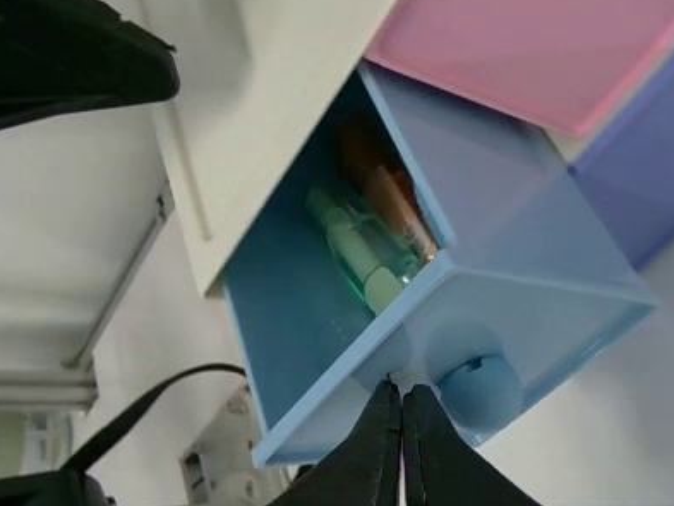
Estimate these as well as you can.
Length of the straight line joining the spot at (216, 467) and the spot at (643, 213) (mm)? 368 mm
What's the distance to the spot at (239, 138) from the camera position (mm)? 179 mm
the depth at the spot at (270, 232) (mm)? 197 mm
Say the depth of the spot at (201, 127). [mm] 199 mm
Give an estimate of the distance between the spot at (239, 138) and the spot at (131, 162). [mm] 486 mm
How far into the scene is the spot at (131, 162), counting from the camera (mm)? 635 mm
